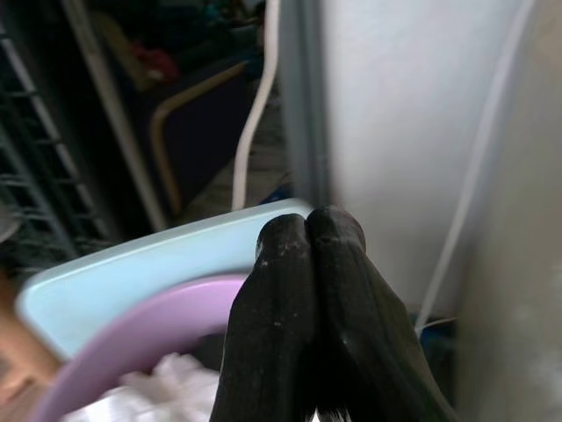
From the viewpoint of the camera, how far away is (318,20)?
1.859 ft

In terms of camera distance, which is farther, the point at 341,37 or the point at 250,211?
the point at 341,37

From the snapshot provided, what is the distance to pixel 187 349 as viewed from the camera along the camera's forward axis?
1.439 ft

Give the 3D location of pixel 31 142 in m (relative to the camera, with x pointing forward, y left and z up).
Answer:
(0.944, 0.676, 0.187)

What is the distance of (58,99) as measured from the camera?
35.65 inches

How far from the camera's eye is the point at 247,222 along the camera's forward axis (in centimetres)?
40.9

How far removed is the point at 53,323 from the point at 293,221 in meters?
0.45

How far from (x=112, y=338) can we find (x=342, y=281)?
39.6 cm

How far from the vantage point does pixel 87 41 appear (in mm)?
904

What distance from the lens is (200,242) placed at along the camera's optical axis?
1.351ft

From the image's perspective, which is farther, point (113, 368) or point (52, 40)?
point (52, 40)

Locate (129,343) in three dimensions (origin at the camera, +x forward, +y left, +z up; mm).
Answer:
(400, 174, -148)

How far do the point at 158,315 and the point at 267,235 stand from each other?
0.38 m

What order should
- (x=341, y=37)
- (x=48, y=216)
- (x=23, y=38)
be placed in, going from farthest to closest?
(x=48, y=216)
(x=23, y=38)
(x=341, y=37)

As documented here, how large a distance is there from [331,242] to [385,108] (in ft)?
2.06

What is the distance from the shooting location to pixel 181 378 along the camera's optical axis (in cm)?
38.6

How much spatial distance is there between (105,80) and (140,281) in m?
0.77

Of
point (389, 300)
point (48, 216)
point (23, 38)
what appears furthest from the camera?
point (48, 216)

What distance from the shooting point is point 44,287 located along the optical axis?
0.40m

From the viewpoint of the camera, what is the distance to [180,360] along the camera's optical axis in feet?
1.35

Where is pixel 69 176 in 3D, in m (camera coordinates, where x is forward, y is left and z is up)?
(1.027, 0.622, 0.106)

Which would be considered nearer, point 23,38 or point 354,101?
point 354,101

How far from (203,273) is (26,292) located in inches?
7.60
